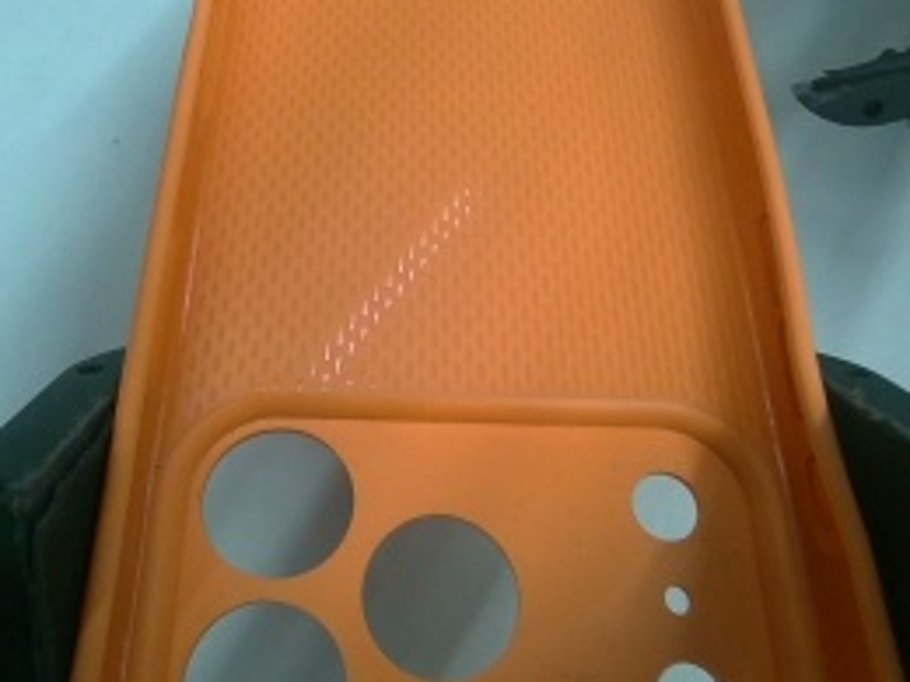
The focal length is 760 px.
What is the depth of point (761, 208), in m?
0.09
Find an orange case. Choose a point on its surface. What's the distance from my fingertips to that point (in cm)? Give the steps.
Where the fingertips would meet: pixel (456, 390), depth ≈ 11.4 cm
Orange case: pixel (470, 271), depth ≈ 8.7 cm
Ahead = object depth − fingertip depth = 8.7 − 11.4 = -2.7 cm
Right of the fingertips ≈ -0.1 cm
Down from the fingertips ≈ -1.5 cm
Total distance = √(ahead² + right² + down²) = √((-2.7)² + (-0.1)² + (-1.5)²) = 3.1 cm
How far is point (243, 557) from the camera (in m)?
0.15
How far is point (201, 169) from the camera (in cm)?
8.9
